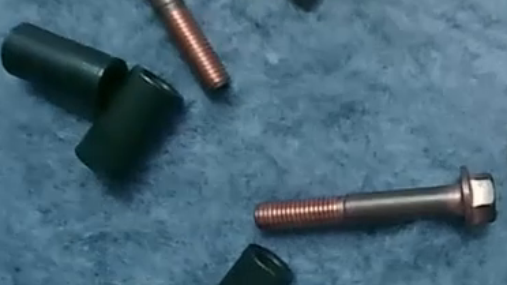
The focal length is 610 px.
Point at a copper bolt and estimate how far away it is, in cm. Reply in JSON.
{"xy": [469, 197], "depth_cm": 17.8}
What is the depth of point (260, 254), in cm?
19.4
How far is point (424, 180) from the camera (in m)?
0.194
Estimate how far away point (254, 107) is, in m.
0.199
